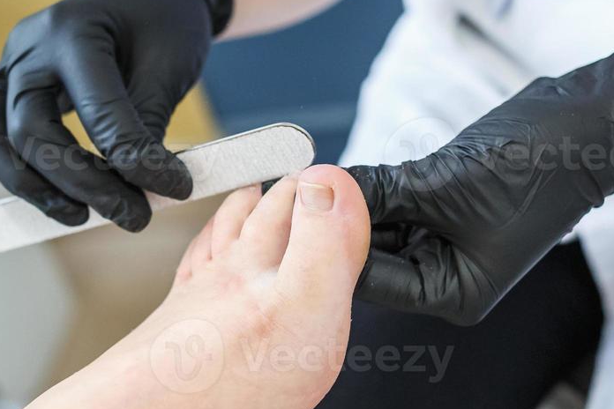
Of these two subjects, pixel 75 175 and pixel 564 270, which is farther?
pixel 564 270

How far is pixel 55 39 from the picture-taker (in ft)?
2.01

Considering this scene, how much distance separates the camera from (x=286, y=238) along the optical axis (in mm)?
543

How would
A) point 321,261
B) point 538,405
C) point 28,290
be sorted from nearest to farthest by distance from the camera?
point 321,261, point 538,405, point 28,290

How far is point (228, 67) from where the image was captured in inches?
52.8

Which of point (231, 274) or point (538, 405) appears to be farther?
point (538, 405)

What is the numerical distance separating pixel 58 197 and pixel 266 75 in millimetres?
753

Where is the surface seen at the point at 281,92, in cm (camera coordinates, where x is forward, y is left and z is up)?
(127, 3, 14)

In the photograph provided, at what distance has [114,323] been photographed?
71cm

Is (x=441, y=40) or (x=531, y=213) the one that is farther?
(x=441, y=40)

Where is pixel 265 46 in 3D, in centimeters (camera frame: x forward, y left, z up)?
(132, 6, 21)

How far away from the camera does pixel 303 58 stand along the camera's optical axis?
4.31 feet

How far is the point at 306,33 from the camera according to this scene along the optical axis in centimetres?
132

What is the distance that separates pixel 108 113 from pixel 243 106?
0.76m

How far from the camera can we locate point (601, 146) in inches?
21.7

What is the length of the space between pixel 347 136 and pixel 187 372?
52 centimetres

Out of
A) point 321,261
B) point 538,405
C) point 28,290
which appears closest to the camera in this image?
point 321,261

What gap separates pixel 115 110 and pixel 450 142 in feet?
0.64

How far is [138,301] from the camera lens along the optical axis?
28.0 inches

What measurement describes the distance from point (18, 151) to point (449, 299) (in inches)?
10.6

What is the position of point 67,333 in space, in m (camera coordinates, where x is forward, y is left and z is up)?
(0.93, 0.23, -0.12)

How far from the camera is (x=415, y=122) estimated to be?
0.72 metres

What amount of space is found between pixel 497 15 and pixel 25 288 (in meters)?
0.74
